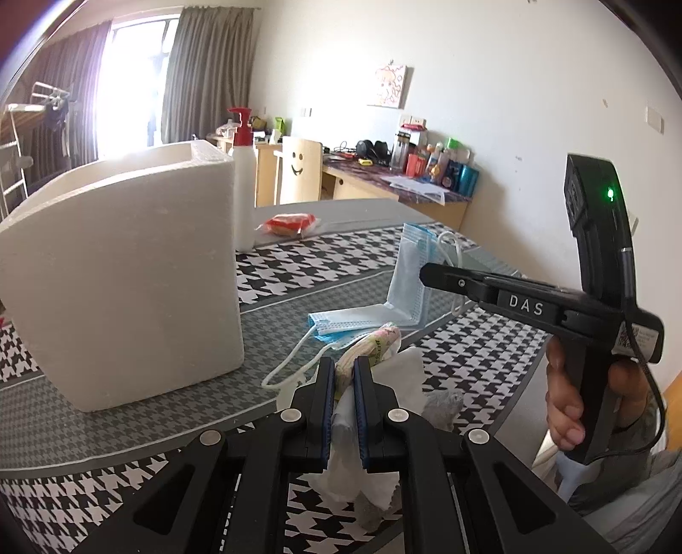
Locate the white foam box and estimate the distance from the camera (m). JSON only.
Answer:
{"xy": [119, 273], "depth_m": 0.099}

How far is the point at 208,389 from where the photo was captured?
0.582ft

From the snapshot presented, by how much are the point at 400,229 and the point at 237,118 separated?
11.672ft

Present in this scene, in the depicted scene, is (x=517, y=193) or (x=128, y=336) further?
(x=517, y=193)

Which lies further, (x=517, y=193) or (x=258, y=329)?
(x=517, y=193)

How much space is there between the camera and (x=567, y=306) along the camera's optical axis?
0.281 feet

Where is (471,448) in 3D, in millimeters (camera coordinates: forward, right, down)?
(60, 37, 43)

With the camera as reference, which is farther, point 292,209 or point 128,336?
point 292,209

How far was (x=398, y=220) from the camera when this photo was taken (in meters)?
0.557

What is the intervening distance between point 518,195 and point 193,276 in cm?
126.2

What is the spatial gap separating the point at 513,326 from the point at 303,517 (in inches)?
13.46

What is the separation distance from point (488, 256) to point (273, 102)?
2.867 m

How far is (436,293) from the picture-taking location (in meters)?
0.341

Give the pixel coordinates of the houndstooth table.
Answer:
[128, 426]

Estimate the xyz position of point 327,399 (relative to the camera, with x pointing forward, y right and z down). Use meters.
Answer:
(0.088, -0.005, 0.036)

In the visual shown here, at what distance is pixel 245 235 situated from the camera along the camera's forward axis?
13.10 inches

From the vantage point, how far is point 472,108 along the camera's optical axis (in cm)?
91.2

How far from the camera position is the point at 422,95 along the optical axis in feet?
3.532

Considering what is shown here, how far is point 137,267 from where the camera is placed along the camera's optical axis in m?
0.105
